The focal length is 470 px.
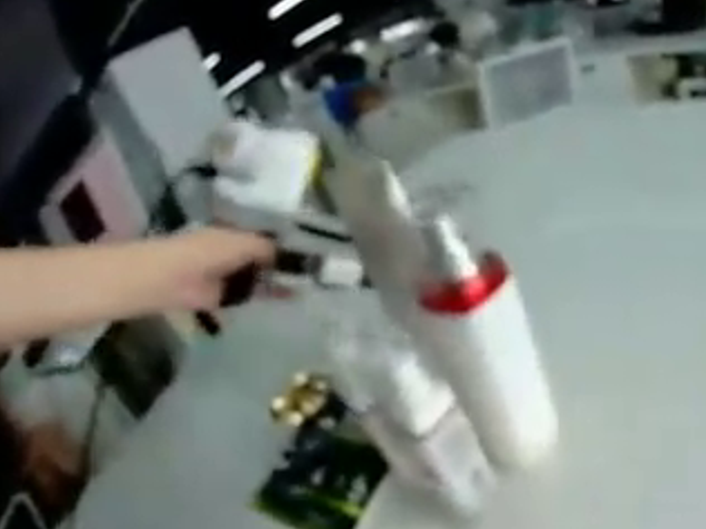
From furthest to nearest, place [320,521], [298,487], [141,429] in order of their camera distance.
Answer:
[141,429] > [298,487] > [320,521]

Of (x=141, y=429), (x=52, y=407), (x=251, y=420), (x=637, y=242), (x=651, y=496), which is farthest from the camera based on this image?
(x=52, y=407)

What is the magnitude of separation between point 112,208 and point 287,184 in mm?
589

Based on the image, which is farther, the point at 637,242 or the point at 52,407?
the point at 52,407

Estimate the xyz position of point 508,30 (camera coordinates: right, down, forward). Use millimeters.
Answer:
(1383, -2440, 4185)

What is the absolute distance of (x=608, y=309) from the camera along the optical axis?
0.334 metres

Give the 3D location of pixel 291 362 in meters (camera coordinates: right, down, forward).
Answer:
(-0.068, 0.104, 0.507)

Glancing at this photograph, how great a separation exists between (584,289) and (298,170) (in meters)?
0.254

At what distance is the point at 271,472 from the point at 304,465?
0.036m

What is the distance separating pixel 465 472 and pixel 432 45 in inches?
195.56

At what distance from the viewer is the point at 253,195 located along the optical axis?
1.072 feet

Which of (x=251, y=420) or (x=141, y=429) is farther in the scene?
(x=141, y=429)

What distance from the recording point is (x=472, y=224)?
2.004 ft

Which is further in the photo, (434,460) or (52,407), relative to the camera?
(52,407)

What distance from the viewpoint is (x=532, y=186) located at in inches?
25.33

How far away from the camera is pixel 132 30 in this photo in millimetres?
3910

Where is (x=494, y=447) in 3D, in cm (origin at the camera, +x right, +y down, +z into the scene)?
(7.6, 9.8, 23.2)

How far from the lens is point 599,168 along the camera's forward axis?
60.5 centimetres

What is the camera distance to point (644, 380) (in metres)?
0.255

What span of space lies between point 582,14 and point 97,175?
422.0 centimetres

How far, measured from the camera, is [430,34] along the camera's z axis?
14.849 ft

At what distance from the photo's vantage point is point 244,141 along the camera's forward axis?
307mm

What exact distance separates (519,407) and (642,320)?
15.8 cm
